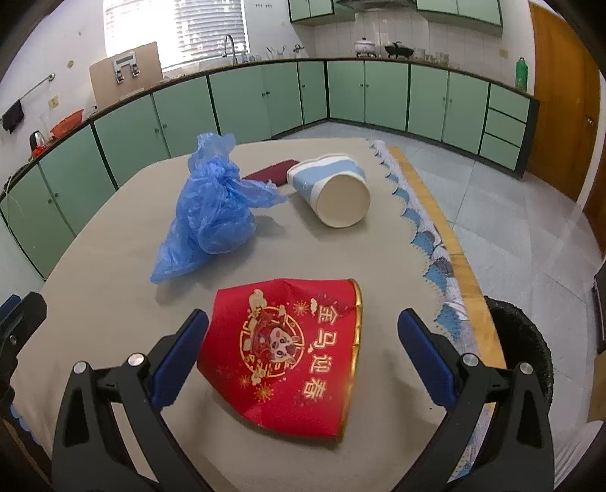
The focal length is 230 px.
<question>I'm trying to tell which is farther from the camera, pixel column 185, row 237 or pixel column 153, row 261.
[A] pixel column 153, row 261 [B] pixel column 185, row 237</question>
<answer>A</answer>
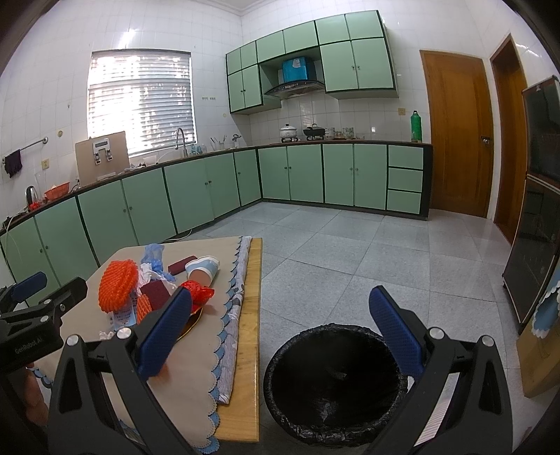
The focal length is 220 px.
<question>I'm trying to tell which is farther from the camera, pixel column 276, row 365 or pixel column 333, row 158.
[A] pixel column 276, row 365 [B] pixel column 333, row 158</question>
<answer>B</answer>
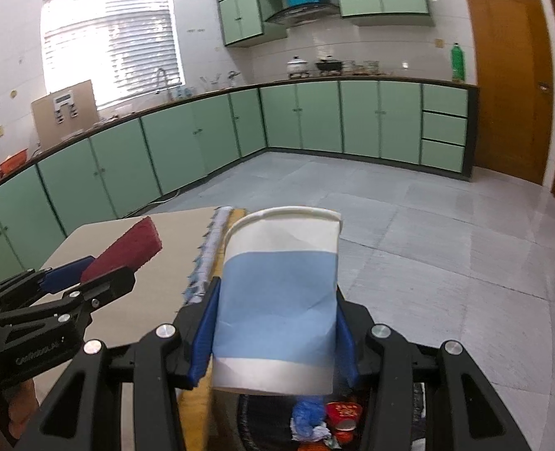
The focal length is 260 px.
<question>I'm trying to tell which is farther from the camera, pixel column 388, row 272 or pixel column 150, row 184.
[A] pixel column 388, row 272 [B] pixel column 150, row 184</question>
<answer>B</answer>
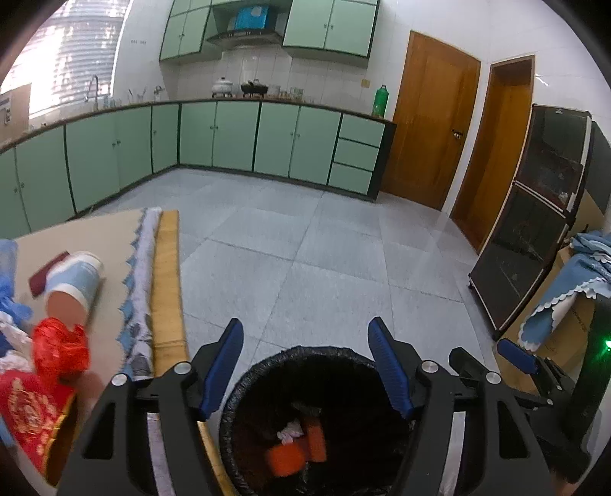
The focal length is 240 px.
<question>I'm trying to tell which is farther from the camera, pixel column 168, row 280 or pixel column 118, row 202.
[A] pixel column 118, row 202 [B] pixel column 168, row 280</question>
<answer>A</answer>
